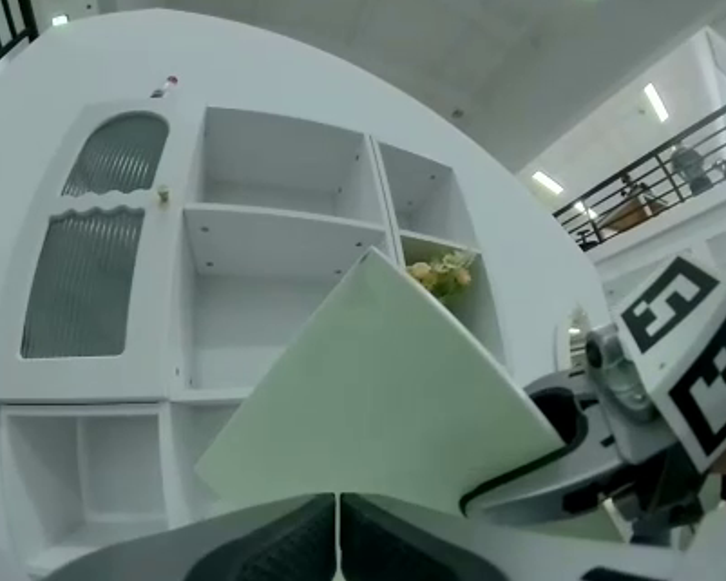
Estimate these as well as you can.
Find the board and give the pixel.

(x=375, y=390)

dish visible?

No

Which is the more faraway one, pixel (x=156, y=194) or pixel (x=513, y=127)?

Pixel (x=513, y=127)

